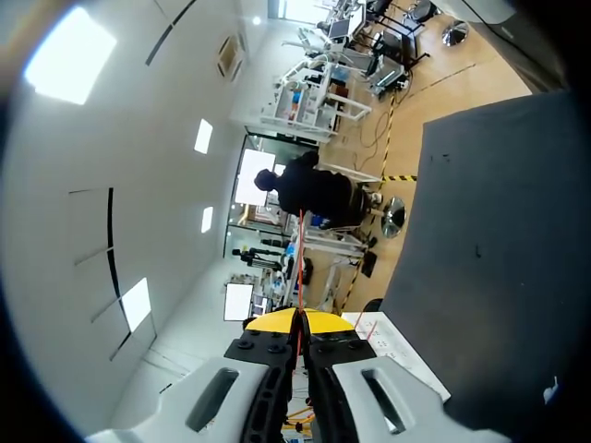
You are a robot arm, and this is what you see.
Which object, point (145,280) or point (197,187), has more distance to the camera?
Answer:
point (197,187)
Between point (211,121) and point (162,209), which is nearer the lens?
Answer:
point (162,209)
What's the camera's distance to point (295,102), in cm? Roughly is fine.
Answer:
approximately 375 centimetres
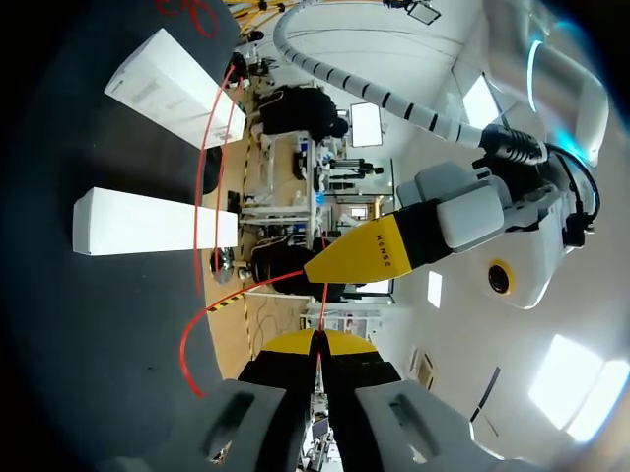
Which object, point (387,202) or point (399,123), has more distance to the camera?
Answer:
point (387,202)
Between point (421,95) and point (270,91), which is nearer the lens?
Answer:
point (270,91)
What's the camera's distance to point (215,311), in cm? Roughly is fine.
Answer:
approximately 151 centimetres
